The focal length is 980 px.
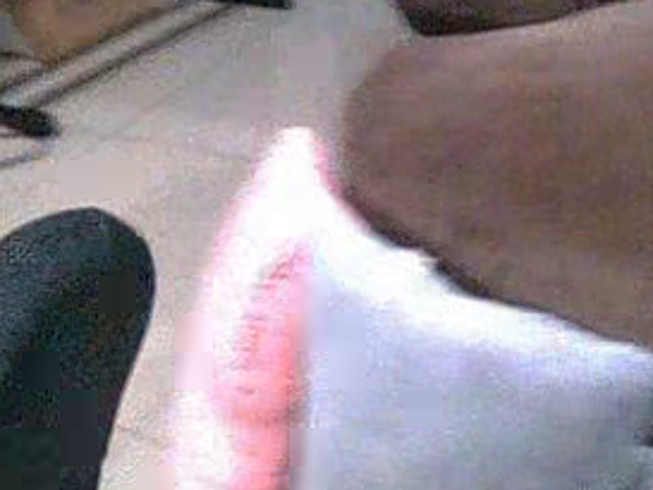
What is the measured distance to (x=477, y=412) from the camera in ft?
1.830

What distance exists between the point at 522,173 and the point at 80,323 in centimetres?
62.0

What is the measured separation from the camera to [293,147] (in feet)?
3.039

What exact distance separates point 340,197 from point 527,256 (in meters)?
0.224

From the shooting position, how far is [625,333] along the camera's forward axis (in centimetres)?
58.8

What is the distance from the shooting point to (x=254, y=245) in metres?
0.855

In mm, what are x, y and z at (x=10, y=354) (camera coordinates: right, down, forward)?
(-22, 8, 71)

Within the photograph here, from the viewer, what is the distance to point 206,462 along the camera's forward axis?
90.1 centimetres

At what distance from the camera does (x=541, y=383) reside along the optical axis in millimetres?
538

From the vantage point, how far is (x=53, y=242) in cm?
9.0

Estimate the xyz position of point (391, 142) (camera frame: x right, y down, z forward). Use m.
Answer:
(0.053, -0.083, 0.787)

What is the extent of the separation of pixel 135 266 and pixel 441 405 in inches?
19.14

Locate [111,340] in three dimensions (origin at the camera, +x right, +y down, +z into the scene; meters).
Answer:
(-0.020, 0.009, 0.092)

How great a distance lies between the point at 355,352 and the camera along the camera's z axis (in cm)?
62.0

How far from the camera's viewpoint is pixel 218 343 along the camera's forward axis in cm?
87.7

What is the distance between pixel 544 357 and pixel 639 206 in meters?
0.142
